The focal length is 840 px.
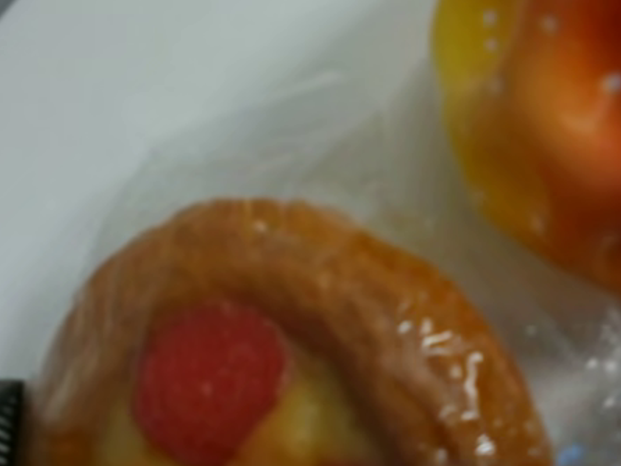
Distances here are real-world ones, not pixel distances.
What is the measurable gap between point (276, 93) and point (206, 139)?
0.01 metres

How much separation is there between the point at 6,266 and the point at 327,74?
6.0 centimetres

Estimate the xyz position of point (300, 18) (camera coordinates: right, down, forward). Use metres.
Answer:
(-0.002, -0.036, 0.142)

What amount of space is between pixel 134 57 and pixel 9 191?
30 millimetres

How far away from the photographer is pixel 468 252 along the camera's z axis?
0.425 feet

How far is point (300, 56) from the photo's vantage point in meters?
0.14

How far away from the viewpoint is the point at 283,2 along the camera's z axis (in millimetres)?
142

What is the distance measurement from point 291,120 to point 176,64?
0.073 feet

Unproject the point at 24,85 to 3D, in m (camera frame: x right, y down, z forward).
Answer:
(-0.048, -0.025, 0.142)

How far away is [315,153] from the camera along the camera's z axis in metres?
0.14

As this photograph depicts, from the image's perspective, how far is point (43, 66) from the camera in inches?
5.62

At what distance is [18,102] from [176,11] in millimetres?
30

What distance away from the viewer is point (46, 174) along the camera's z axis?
5.44 inches

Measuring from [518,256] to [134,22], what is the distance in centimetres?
7.4

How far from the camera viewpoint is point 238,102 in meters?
0.14

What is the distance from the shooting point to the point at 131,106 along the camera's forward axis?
140 millimetres

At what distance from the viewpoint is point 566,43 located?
3.43 inches

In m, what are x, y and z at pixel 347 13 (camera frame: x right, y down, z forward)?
(0.006, -0.037, 0.141)
